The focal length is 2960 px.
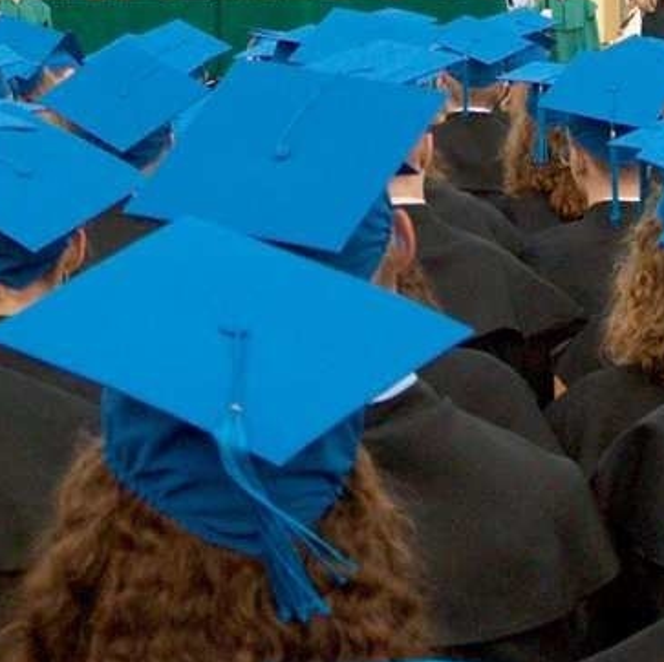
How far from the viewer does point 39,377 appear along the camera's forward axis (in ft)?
17.1

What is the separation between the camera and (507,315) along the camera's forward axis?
665 centimetres

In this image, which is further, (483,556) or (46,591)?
(483,556)

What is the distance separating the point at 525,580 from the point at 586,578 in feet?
0.30

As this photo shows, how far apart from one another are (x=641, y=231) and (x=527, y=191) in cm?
396

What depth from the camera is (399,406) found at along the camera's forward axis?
4.25 meters

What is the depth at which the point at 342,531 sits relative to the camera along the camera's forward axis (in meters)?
3.15

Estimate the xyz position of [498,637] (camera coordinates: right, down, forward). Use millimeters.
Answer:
(230, 423, 4096)

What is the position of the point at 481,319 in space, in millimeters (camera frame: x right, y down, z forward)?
(335, -27, 6619)

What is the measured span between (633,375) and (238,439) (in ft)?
7.68

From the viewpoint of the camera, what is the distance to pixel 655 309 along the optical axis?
5.17 m

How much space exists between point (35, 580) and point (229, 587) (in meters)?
0.21

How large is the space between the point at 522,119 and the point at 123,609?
671 cm

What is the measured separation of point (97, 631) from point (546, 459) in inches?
57.6

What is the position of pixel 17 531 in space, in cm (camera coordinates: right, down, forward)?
(-40, 26, 377)

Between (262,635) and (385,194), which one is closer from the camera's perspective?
(262,635)

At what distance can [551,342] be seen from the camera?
6.94 m

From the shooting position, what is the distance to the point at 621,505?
15.0ft

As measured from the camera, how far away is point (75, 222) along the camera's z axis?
5539 mm

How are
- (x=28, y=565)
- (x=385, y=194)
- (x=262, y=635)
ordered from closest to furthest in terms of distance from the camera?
1. (x=262, y=635)
2. (x=28, y=565)
3. (x=385, y=194)

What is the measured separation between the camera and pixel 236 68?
478 cm

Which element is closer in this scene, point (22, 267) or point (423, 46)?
point (22, 267)

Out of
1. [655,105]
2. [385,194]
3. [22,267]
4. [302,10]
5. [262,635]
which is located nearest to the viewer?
[262,635]
